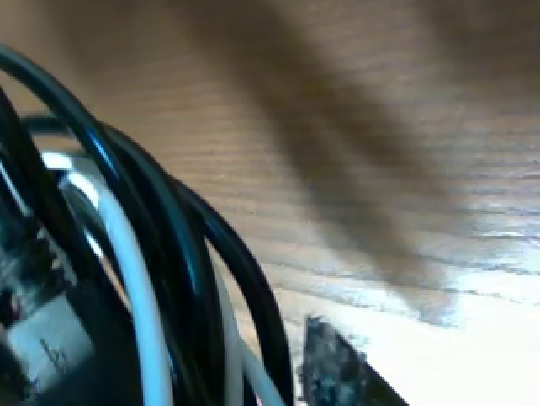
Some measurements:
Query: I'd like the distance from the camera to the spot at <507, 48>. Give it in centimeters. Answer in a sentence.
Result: Along the camera's viewing axis, the spot at <507, 48> is 14.5 cm out.
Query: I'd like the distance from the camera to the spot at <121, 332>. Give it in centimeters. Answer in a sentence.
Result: Along the camera's viewing axis, the spot at <121, 332> is 9.8 cm out.
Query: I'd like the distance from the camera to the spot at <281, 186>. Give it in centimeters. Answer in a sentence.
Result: Along the camera's viewing axis, the spot at <281, 186> is 18.7 cm out.
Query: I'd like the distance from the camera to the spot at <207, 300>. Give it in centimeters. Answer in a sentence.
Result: Along the camera's viewing axis, the spot at <207, 300> is 10.1 cm out.
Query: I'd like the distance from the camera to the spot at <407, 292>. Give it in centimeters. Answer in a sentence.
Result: Along the camera's viewing axis, the spot at <407, 292> is 17.0 cm out.
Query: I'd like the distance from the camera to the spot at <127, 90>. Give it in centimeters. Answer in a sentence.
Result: Along the camera's viewing axis, the spot at <127, 90> is 21.9 cm out.
